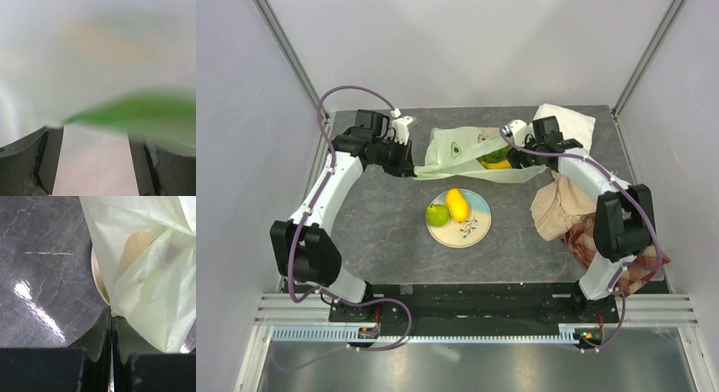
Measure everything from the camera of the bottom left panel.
Measured from the camera, the farther of point (x=44, y=215) and point (x=157, y=377) is point (x=44, y=215).
In this image, the depth of point (x=7, y=277) is roughly 0.298 m.
Taking point (x=100, y=351) as the reference, point (x=70, y=206) is farther away by 0.221 m.
Point (x=50, y=329) appears at a camera distance of 0.328 m.
A straight line from point (x=70, y=206) to point (x=44, y=215) would be 0.039 m long.
The image puts point (x=66, y=317) at a depth of 0.331 m.
